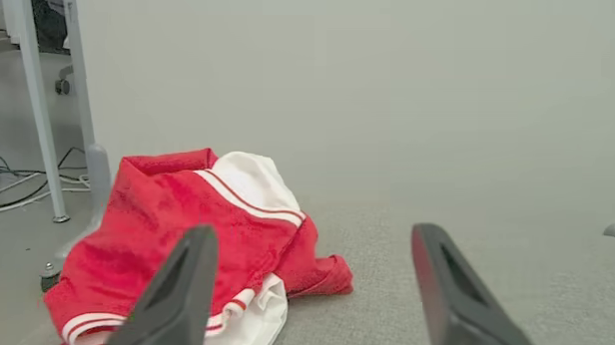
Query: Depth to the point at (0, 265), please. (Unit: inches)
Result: 42.4 in
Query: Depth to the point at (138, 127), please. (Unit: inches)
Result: 37.3 in
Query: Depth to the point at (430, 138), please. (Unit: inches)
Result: 31.5 in
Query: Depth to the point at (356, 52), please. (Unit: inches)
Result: 31.1 in
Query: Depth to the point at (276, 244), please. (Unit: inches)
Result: 12.7 in
